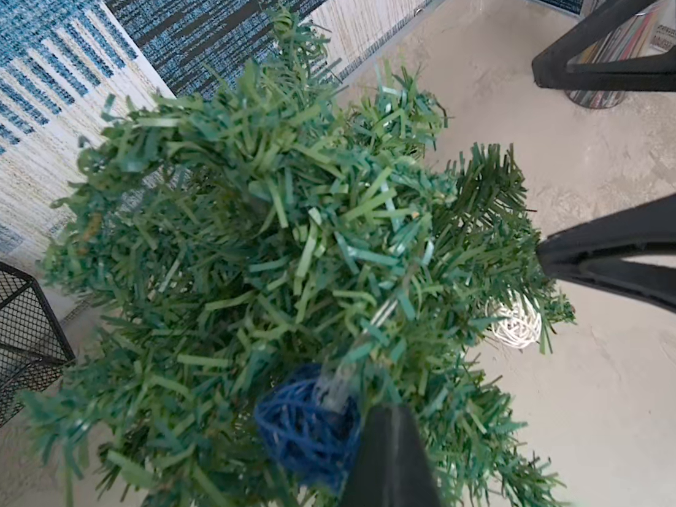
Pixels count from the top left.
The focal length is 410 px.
Query: What's the left-right separation from the fingertips to the tree located at (268, 240)? No need to be exact.
Result: Close to 0.04 m to the left.
Query: I'd like to know the vertical offset, gripper frame, from my fingers' line to the tree located at (268, 240). No need to be exact.
Result: Just 0.02 m up.
Query: Along the approach vector, what's the offset from the TCP to the tree located at (268, 240)? No need to be exact.
Result: About 0.05 m, forward only.
